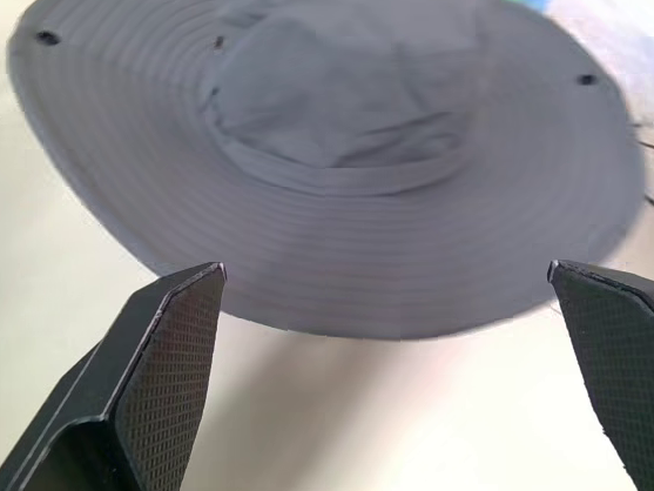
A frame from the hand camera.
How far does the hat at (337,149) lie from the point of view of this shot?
Depth: 6.7 inches.
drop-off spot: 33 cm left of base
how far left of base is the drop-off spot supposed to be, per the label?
33 cm
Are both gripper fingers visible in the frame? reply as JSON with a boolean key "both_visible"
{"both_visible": true}
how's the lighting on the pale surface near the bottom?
bright, close to washed out
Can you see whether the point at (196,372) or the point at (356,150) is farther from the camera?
the point at (356,150)
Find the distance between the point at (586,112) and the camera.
Somewhere near 8.1 inches.
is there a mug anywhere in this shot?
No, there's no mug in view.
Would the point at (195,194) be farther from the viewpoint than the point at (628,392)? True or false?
true
